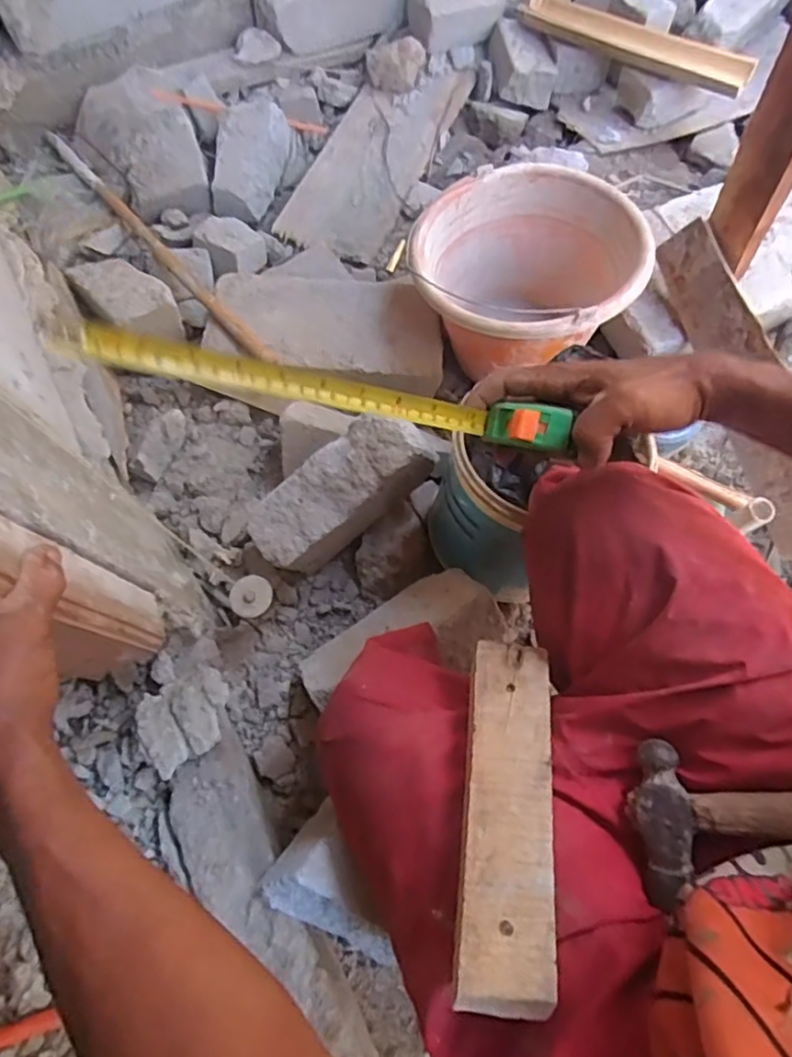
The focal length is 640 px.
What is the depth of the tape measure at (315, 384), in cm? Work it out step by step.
Opposite edges: (56, 338), (572, 434)
True size: about 30.4 cm
Size in the image = sqrt((572 - 56)^2 + (434 - 338)^2) = 525 px
Distance = focal length * true size / size in the image = 640 * 30.4 / 525 = 37.1 cm
